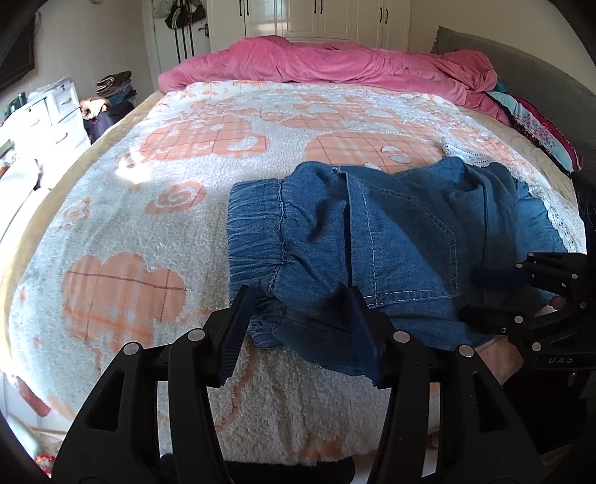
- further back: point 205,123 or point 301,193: point 205,123
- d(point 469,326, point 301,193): 0.15 m
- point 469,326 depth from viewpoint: 0.12 m
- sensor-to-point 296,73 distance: 0.63 m
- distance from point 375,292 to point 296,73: 0.78 m
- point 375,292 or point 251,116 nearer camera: point 375,292
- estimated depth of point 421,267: 0.14 m
